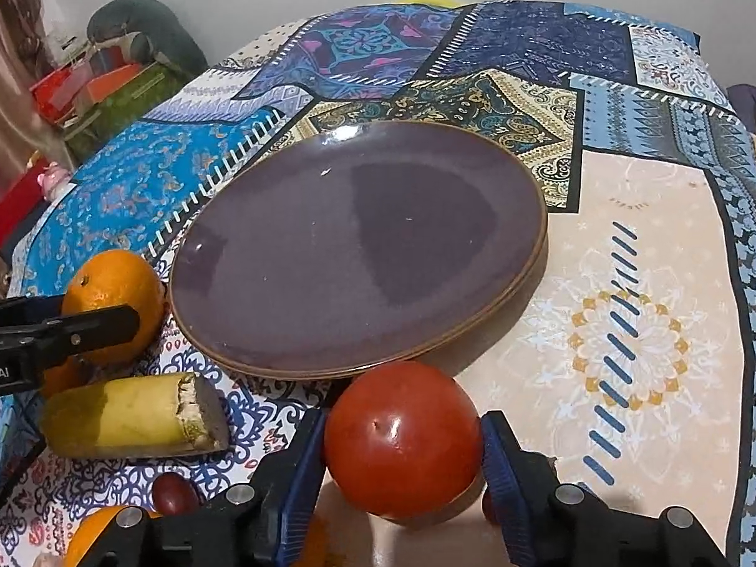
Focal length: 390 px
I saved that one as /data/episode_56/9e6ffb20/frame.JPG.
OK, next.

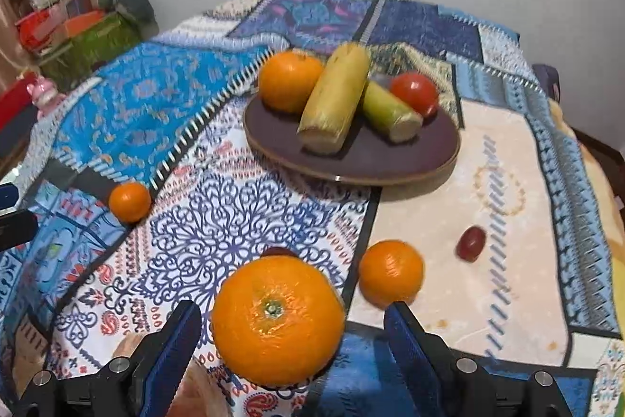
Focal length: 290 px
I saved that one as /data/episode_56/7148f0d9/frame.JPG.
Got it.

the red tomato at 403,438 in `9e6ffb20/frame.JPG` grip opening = 1.8 inches.
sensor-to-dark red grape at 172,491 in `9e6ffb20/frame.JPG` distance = 4.7 inches.
